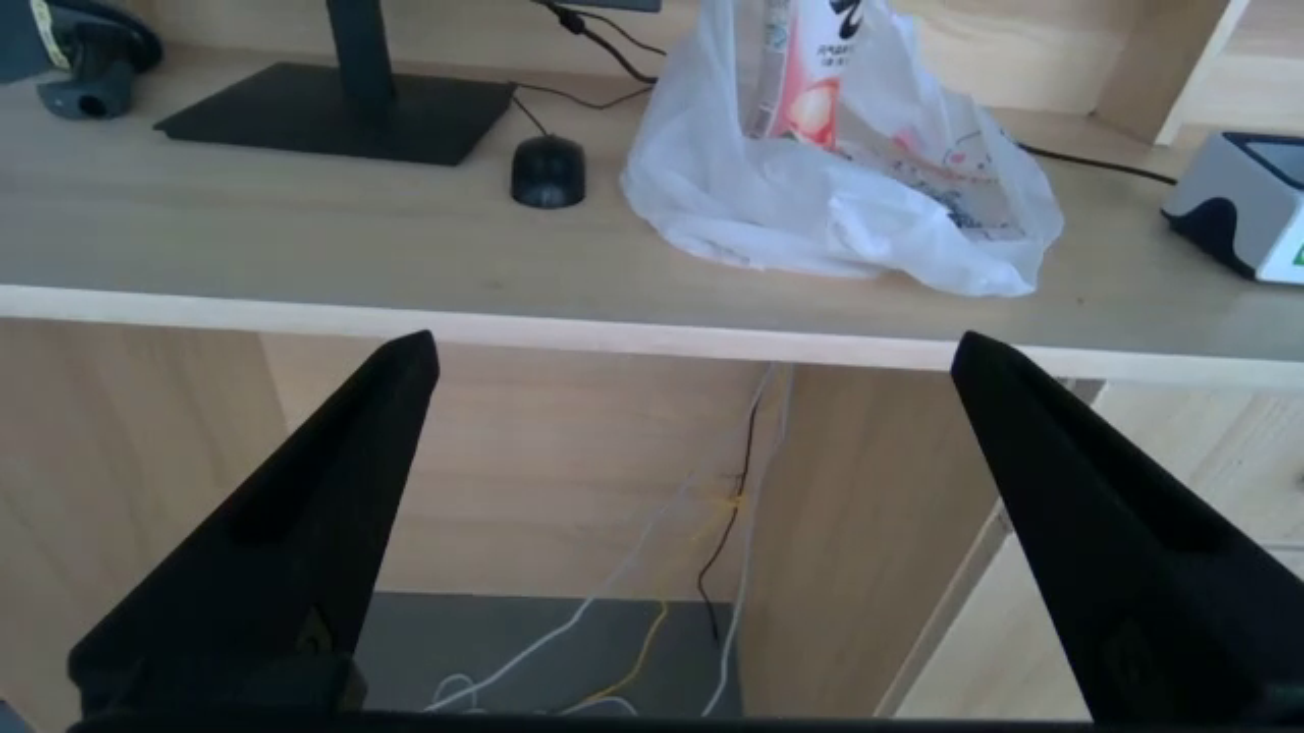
Relative to the camera, where is the black computer mouse? Axes are x right, y down, z forward; units are cm. Answer: -7.2, -15.8, 46.2
